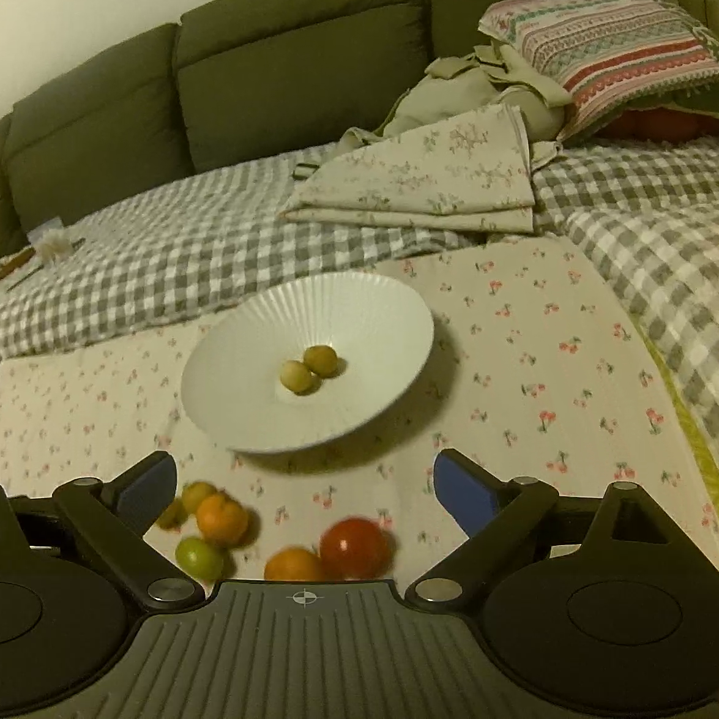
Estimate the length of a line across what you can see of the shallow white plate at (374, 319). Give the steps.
True size ≈ 20.9 cm
Edge pixels: (186, 411), (429, 311)
Size in pixels = √((429 - 186)² + (411 - 311)²) = 263 px
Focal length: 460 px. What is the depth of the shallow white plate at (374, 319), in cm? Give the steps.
Distance = focal length × true size / size in pixels = 460 × 20.9 / 263 = 36.6 cm
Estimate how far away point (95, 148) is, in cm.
99.0
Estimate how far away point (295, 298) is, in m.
0.447
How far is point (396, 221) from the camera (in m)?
0.486
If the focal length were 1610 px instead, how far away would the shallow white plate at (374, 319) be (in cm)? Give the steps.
Distance = focal length × true size / size in pixels = 1610 × 20.9 / 263 = 127.9 cm
